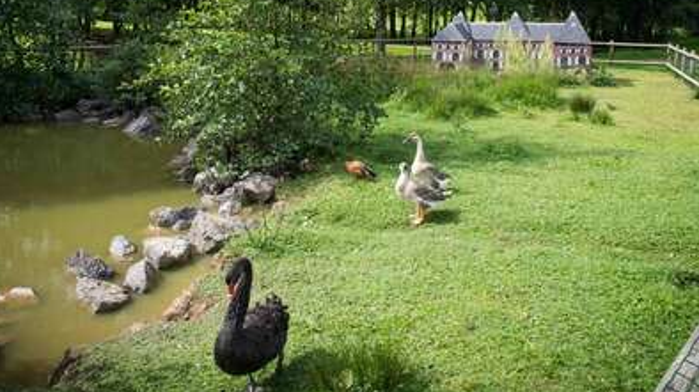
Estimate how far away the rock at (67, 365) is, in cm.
592.6
